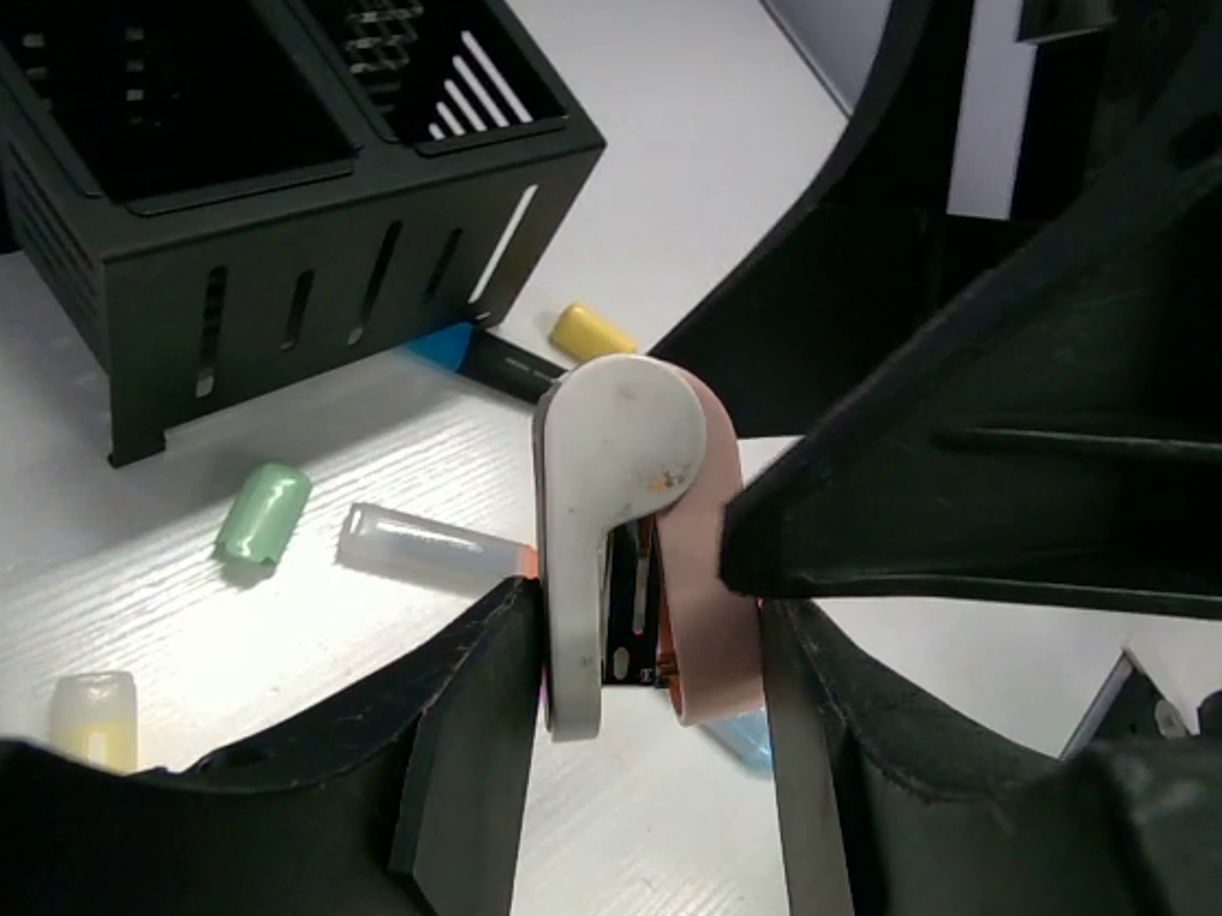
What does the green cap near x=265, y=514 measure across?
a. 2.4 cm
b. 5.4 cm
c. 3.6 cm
a

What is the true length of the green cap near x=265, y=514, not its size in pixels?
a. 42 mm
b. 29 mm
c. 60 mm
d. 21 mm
a

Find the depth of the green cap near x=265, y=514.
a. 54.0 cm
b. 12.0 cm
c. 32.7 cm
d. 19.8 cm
c

